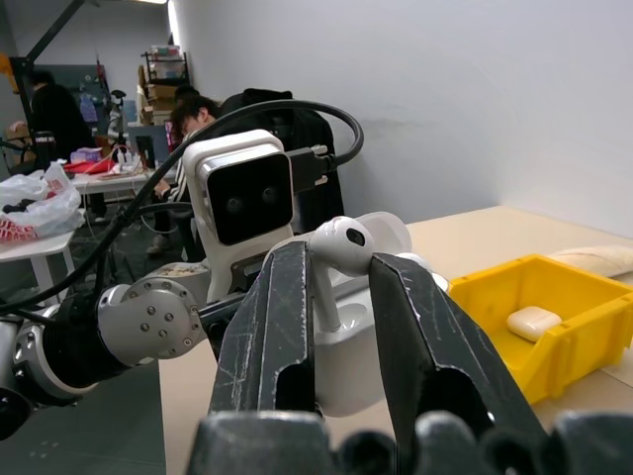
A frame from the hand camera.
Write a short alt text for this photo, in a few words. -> Robot gripper holding a white earbud
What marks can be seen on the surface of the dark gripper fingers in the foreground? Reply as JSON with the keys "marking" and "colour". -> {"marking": "scratches", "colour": "light grey"}
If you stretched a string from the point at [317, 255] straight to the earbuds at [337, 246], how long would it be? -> 6mm
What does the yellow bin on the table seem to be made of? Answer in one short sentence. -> It seems to be made of plastic.
